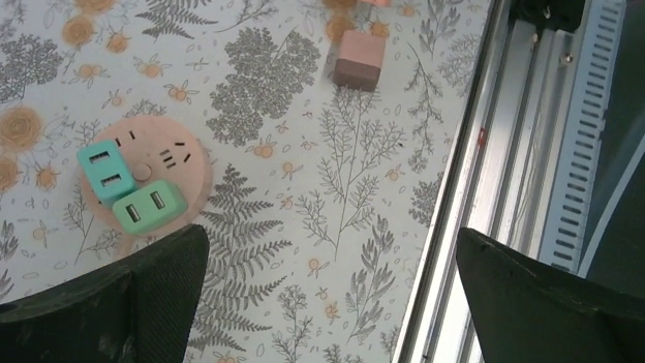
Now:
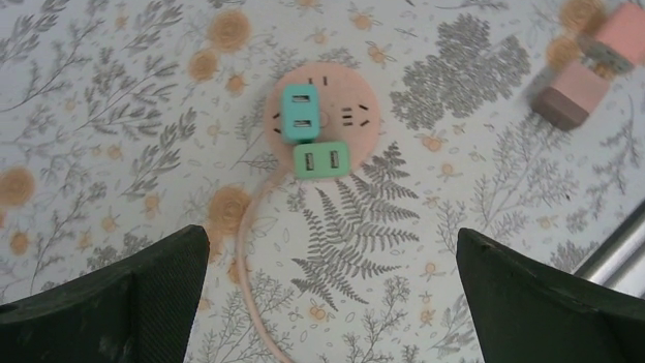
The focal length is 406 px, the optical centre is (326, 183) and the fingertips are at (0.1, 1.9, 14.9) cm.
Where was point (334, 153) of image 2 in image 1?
[155, 194]
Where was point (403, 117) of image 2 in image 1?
[227, 138]
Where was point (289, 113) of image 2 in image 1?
[92, 176]
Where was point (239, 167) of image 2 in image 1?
[83, 257]
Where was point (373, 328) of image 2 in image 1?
[287, 348]
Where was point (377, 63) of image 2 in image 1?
[182, 101]
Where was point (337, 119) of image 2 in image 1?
[159, 165]
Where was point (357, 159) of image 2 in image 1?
[194, 194]
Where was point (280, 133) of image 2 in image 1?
[102, 202]
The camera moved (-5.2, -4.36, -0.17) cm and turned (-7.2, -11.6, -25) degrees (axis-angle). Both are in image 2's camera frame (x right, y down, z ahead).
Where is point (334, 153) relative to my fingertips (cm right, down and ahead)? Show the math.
Same point in image 1: (155, 194)
Lens distortion: small
With the camera's turn undone = (155, 194) rotated by (7.2, 11.6, 25) degrees = (263, 92)
Disparity in x = 263 - 334 = -71 px
Pixels from centre = 263 - 326 = -63 px
Depth = (focal length * move right - pixels from centre * move ahead) / disparity = (406 * (-5.2) - (-63) * (-0.17)) / (-71) = (-2111.2 - 10.71) / (-71) = -2121.91 / (-71) = 29.9 cm
Right of the camera = (x - centre x) * depth / focal length = (334 - 326) * 29.9 / 406 = 0.6 cm
Down from the camera = (y - centre y) * depth / focal length = (153 - 183) * 29.9 / 406 = -2.2 cm
Offset = (right, down, depth) - fingertips = (0.6, -2.2, 29.9) - (0.1, 1.9, 14.9) = (0.5, -4.1, 15.0) cm
Is that point where the fingertips would close? no
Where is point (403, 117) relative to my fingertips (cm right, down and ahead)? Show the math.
Same point in image 1: (227, 138)
Lens distortion: small
With the camera's turn undone = (227, 138) rotated by (7.2, 11.6, 25) degrees = (346, 68)
Disparity in x = 346 - 403 = -57 px
Pixels from centre = 346 - 326 = 20 px
Depth = (focal length * move right - pixels from centre * move ahead) / disparity = (406 * (-5.2) - 20 * (-0.17)) / (-57) = (-2111.2 - (-3.4)) / (-57) = -2107.8 / (-57) = 37.0 cm
Right of the camera = (x - centre x) * depth / focal length = (403 - 326) * 37.0 / 406 = 7.0 cm
Down from the camera = (y - centre y) * depth / focal length = (117 - 183) * 37.0 / 406 = -6.0 cm
Offset = (right, down, depth) - fingertips = (7.0, -6.0, 37.0) - (0.1, 1.9, 14.9) = (6.9, -7.9, 22.1) cm
Is that point where the fingertips would close? no
